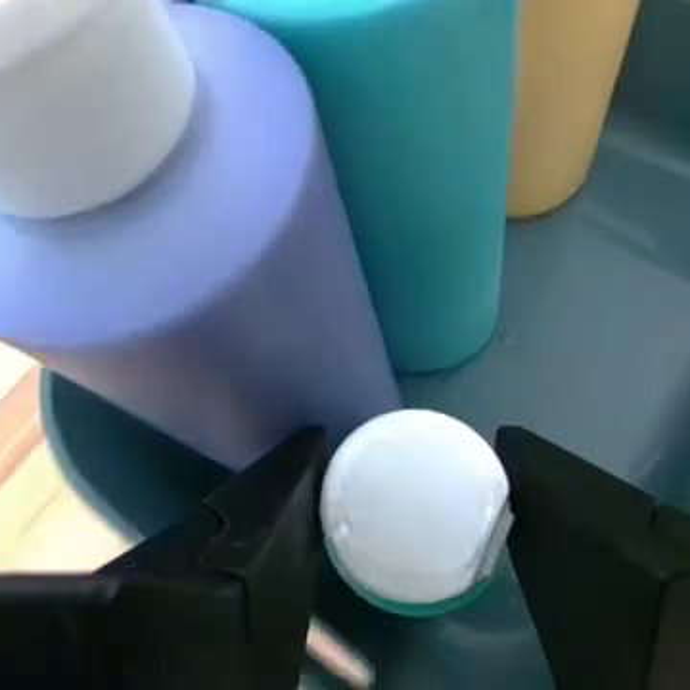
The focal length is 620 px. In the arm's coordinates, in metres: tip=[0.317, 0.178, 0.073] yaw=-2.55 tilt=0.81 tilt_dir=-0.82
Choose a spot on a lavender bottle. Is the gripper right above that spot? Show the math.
Lavender bottle: at (152, 269)
Spot straight below the gripper: (415, 458)
Error right in the picture ≈ -0.022 m
Error up in the picture ≈ 0.005 m
Picture right, in the arm's axes = (cos(yaw), sin(yaw)) = (cos(-2.55), sin(-2.55)) = (-0.830, -0.558)
Picture up, in the arm's axes = (-sin(yaw), cos(yaw)) = (0.558, -0.830)
Move = error right × picture right + error up × picture up = -0.022 × (-0.830, -0.558) + 0.005 × (0.558, -0.830) = (0.021, 0.008) m
Goal = tip + move = (0.317, 0.178) + (0.021, 0.008) = (0.338, 0.186) m
Length of the move = √(0.021² + 0.008²) = 0.022 m
Lined up (within 0.02 m)? 0.022 ≥ 0.02, so no
